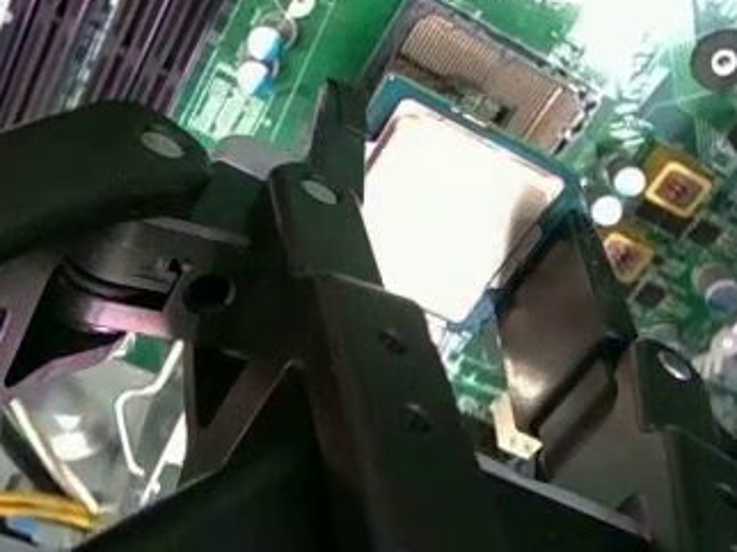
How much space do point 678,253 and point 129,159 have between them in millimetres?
132

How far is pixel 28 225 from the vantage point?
3.41 inches

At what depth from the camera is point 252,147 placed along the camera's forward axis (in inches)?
4.98

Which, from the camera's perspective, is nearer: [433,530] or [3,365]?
[433,530]

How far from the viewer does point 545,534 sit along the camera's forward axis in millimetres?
85

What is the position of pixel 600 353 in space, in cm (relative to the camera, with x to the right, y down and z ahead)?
(3.2, 1.1, 12.6)

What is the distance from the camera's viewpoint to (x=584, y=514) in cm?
9.0

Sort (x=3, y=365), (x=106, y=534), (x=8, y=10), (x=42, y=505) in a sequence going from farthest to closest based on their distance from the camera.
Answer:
(x=42, y=505), (x=8, y=10), (x=3, y=365), (x=106, y=534)

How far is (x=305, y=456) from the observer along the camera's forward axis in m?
0.08

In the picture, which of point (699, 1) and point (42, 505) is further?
point (42, 505)

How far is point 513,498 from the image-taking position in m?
0.09

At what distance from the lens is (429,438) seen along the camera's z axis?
79 millimetres

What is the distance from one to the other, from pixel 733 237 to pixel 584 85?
51 millimetres

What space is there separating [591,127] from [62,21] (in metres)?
0.10

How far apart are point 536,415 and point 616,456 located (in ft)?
0.08

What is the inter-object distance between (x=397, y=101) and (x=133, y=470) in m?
0.11

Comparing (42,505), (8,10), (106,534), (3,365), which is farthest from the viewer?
(42,505)

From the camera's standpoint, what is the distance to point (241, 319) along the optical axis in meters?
0.11

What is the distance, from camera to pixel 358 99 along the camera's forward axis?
0.471 feet

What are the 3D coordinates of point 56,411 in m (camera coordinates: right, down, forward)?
(-0.078, 0.034, 0.226)

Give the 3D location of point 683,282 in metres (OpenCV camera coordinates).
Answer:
(0.069, 0.001, 0.198)

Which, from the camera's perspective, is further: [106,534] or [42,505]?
[42,505]

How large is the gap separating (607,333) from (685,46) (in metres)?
0.07
